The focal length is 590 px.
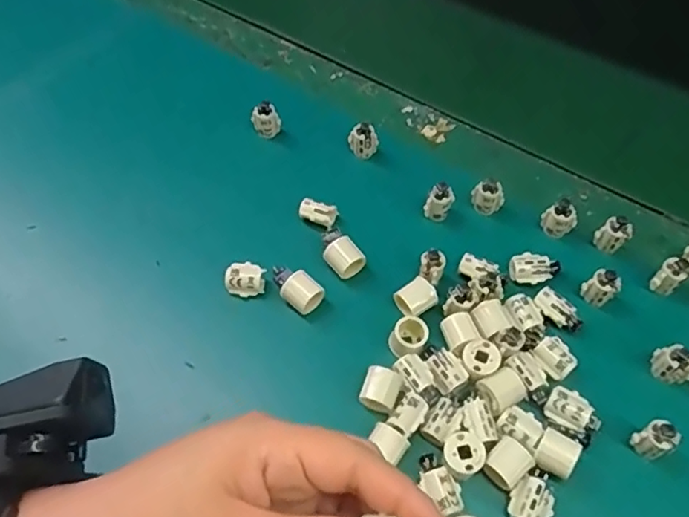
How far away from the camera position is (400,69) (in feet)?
2.24

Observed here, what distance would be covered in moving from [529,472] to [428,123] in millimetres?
260

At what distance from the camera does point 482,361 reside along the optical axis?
0.32 m

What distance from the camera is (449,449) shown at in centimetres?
29.0

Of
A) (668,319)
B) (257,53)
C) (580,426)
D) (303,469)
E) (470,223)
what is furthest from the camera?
(257,53)

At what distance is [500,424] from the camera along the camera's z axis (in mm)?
302

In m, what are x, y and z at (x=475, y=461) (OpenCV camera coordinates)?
(0.064, 0.099, 0.286)

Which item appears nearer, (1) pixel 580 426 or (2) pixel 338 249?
(1) pixel 580 426

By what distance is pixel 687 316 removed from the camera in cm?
35.2

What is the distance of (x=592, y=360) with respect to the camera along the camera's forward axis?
0.34 meters

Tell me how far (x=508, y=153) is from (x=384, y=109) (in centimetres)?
9.9

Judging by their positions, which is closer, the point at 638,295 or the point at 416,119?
the point at 638,295

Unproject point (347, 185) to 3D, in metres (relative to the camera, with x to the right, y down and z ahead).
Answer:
(0.002, -0.053, 0.430)

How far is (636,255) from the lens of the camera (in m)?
0.37

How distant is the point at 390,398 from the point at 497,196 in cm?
15.1

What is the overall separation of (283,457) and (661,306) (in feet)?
0.87

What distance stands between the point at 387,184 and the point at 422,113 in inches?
2.97

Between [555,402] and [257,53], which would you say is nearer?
[555,402]

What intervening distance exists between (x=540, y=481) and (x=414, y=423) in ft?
0.21

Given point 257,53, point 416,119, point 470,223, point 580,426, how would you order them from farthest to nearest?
point 257,53, point 416,119, point 470,223, point 580,426

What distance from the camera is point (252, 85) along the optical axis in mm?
517

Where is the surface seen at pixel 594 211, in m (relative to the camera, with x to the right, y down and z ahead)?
(0.168, -0.032, 0.396)

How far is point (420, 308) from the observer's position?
1.116 ft
